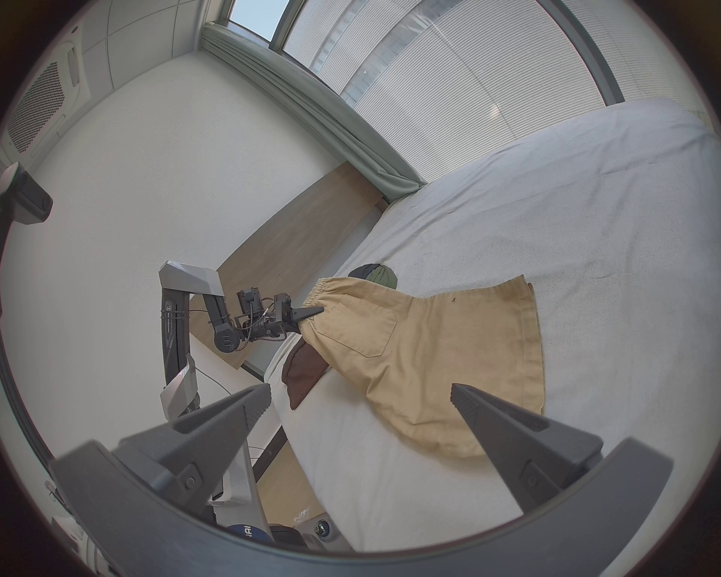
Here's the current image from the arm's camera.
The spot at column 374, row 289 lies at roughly 0.427 m from the camera.
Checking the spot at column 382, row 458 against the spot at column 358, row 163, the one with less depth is the spot at column 382, row 458.
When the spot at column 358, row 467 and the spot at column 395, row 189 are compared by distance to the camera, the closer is the spot at column 358, row 467.
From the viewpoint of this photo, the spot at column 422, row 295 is 0.437 m away.
